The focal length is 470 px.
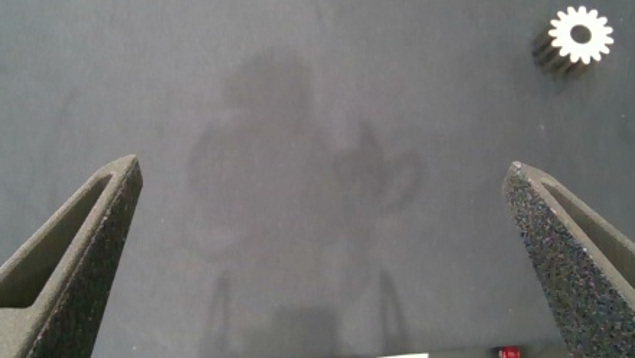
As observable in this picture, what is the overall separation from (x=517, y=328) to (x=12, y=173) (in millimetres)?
364

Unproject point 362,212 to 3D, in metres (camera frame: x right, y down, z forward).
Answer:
(0.031, 0.024, 0.326)

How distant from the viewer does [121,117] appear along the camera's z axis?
13.08 inches

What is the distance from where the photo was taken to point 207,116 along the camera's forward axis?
0.335 meters

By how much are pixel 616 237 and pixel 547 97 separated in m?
0.278

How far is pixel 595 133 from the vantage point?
34.3cm

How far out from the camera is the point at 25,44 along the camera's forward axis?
0.340 meters

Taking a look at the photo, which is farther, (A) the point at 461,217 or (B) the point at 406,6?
(B) the point at 406,6

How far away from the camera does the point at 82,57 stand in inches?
13.40

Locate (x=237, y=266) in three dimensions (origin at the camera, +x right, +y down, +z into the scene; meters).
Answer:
(-0.055, 0.059, 0.314)

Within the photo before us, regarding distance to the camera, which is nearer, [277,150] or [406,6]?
[277,150]

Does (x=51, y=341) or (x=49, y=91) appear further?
(x=49, y=91)

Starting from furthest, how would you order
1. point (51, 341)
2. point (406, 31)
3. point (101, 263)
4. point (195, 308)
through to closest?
point (406, 31)
point (195, 308)
point (101, 263)
point (51, 341)

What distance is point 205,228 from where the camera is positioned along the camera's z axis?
0.319m

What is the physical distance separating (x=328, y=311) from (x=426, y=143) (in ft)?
0.443

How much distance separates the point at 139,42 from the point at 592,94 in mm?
333

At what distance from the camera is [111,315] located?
0.303m

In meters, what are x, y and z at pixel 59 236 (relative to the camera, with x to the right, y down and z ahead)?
(-0.052, 0.011, 0.090)

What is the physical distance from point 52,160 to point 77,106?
4.4 cm

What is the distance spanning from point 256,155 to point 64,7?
0.191 meters

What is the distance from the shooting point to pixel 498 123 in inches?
13.46

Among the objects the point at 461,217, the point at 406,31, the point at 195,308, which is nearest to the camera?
the point at 195,308

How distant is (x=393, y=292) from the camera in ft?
1.034
